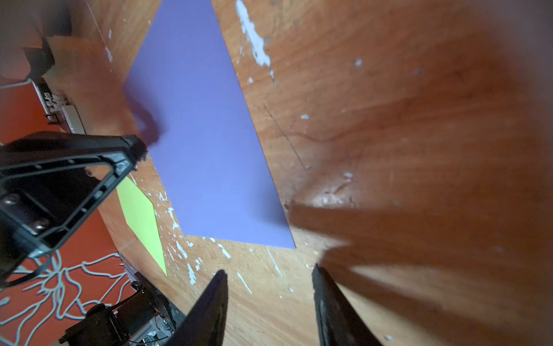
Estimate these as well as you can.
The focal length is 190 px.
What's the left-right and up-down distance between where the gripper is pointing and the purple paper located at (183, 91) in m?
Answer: Shift it 0.057 metres left and 0.074 metres up.
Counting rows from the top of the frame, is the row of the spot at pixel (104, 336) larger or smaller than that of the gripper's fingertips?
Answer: The row number is larger for the spot at pixel (104, 336).
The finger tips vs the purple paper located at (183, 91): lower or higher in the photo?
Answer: The finger tips are lower in the photo.
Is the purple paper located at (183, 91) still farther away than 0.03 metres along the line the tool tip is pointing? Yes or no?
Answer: yes
